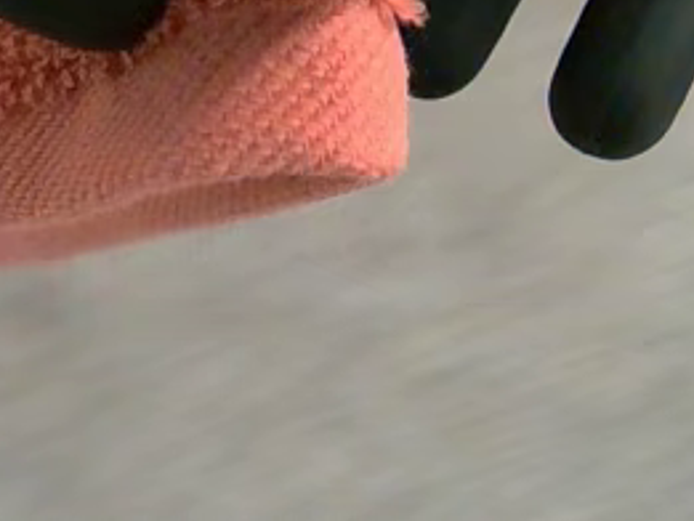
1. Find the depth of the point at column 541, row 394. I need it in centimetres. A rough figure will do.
Somewhere near 62 centimetres.
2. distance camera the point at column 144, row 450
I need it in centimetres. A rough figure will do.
Maybe 60 centimetres.
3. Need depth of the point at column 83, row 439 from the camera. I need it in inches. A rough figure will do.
24 inches, roughly.
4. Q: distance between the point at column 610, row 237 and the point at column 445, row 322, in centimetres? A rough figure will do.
Around 11 centimetres, point to point.
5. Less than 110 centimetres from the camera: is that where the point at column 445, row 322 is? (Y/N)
Y
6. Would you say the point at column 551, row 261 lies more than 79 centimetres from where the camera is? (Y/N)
N
